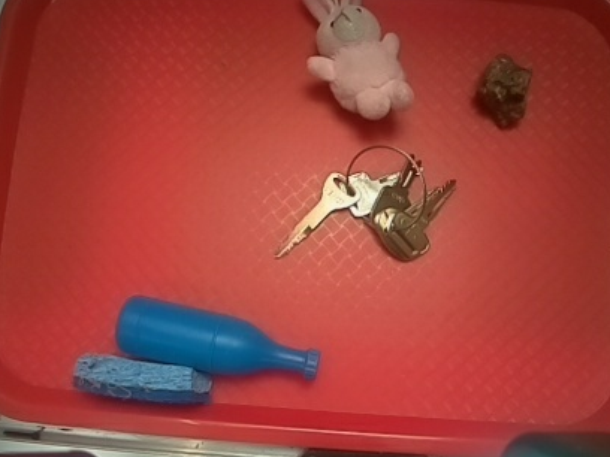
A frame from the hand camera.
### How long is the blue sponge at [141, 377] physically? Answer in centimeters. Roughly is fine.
8 cm.

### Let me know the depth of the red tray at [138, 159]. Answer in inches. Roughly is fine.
12 in.

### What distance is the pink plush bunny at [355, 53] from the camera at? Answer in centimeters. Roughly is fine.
29 cm.

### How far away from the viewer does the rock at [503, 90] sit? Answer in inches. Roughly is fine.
12 in.

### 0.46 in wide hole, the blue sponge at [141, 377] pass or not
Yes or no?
No.

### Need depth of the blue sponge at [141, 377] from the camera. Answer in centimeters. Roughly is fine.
27 cm.

